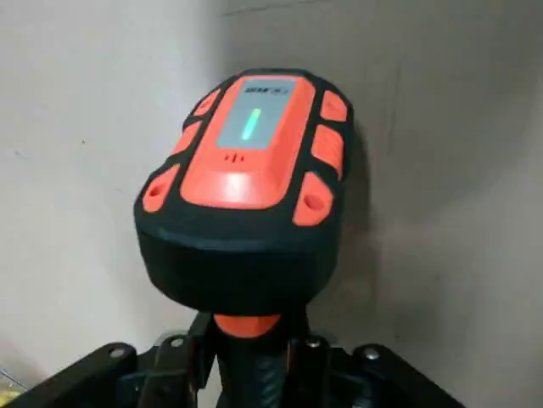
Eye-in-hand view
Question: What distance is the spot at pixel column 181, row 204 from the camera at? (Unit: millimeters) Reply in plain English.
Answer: The spot at pixel column 181, row 204 is at a depth of 93 mm.

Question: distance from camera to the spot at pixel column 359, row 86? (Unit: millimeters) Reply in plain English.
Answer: The spot at pixel column 359, row 86 is at a depth of 163 mm.

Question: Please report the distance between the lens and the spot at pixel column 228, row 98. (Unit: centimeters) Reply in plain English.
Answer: Along the camera's viewing axis, the spot at pixel column 228, row 98 is 12.7 cm out.

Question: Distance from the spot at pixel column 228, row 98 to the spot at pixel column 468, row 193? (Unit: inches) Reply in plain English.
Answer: As the crow flies, the spot at pixel column 468, row 193 to the spot at pixel column 228, row 98 is 5.5 in.

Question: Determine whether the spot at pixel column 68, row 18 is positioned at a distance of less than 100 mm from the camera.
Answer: No

